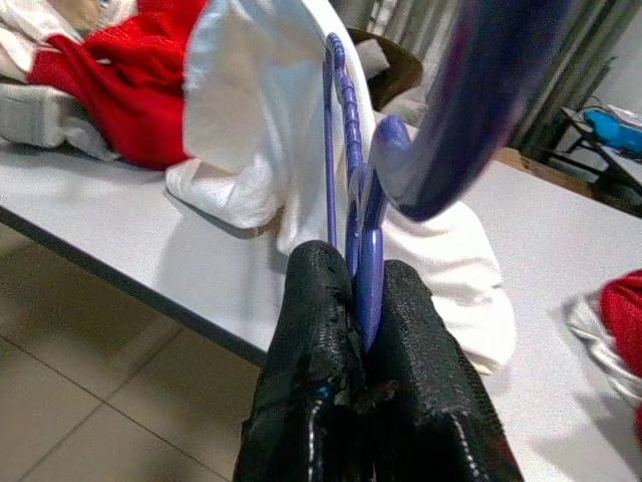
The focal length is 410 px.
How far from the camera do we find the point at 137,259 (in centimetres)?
29.3

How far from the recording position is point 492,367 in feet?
0.958

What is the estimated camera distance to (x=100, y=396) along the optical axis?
2.906 ft

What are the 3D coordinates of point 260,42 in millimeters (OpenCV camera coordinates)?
(-38, -114, 237)

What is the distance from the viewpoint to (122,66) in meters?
0.370

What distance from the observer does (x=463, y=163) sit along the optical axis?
4.9 centimetres

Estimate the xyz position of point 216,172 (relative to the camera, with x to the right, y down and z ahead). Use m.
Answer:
(-0.096, -0.056, 0.358)

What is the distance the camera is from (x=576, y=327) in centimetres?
37.4

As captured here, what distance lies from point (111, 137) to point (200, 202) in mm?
115

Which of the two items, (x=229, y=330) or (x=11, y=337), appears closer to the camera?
(x=229, y=330)

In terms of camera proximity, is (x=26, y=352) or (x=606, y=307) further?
(x=26, y=352)

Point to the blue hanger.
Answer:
[365, 251]

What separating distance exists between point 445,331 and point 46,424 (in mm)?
1028

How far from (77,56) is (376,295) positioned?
0.414 metres

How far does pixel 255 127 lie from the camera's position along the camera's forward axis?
0.959 ft

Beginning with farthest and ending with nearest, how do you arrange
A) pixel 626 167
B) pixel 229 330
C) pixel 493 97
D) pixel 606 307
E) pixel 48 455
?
pixel 626 167, pixel 48 455, pixel 606 307, pixel 229 330, pixel 493 97

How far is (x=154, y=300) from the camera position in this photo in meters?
0.276

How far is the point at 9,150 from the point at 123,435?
70.3 cm
